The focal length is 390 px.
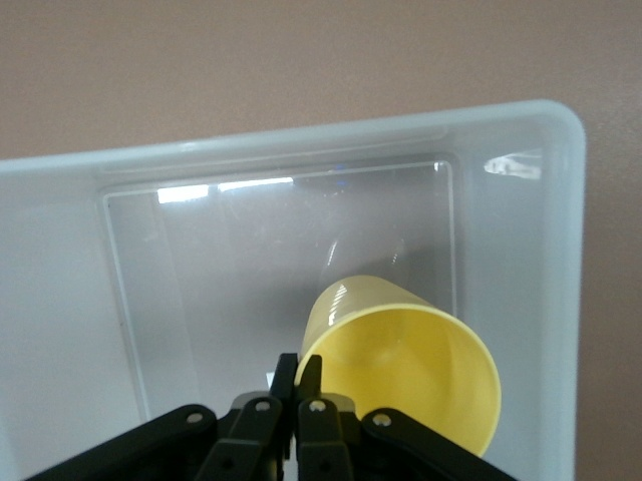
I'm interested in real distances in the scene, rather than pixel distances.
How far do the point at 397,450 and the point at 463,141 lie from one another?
0.516 feet

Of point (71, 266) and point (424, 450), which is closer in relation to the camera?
point (424, 450)

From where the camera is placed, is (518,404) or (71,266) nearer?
(71,266)

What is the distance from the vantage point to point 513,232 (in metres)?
0.22

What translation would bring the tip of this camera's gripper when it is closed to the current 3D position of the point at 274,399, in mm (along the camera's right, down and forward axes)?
(-5, -14, -43)

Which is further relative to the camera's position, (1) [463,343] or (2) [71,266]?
(2) [71,266]

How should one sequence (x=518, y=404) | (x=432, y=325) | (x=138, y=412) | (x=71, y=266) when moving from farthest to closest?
1. (x=138, y=412)
2. (x=518, y=404)
3. (x=71, y=266)
4. (x=432, y=325)

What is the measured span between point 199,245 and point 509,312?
18.9cm

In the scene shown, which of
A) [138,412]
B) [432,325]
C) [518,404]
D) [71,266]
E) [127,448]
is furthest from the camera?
[138,412]

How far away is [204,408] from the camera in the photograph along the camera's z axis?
114mm

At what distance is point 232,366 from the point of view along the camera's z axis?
0.25m

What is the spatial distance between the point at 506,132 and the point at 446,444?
0.12 metres

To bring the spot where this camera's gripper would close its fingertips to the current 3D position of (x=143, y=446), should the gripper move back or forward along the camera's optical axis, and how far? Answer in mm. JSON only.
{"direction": "back", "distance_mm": 67}

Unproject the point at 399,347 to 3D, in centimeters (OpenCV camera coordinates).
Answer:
(4.3, 5.9, 22.3)

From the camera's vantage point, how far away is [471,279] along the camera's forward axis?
0.749 ft

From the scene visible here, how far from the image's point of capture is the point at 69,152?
231mm

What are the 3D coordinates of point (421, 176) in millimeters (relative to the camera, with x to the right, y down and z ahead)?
(55, -38, 220)

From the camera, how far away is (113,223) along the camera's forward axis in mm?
236

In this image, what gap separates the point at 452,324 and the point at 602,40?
0.572 ft

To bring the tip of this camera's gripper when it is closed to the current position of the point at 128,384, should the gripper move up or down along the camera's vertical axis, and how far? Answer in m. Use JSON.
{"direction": "down", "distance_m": 0.030}

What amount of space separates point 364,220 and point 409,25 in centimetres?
10.8

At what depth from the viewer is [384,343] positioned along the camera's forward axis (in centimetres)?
22.6

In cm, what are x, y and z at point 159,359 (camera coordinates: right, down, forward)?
(-10.7, 7.4, 25.1)

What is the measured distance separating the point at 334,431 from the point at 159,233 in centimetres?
17.6

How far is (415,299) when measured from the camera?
156mm

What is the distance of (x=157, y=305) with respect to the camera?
24.4 centimetres

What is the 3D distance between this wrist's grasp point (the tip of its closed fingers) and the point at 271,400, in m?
0.05
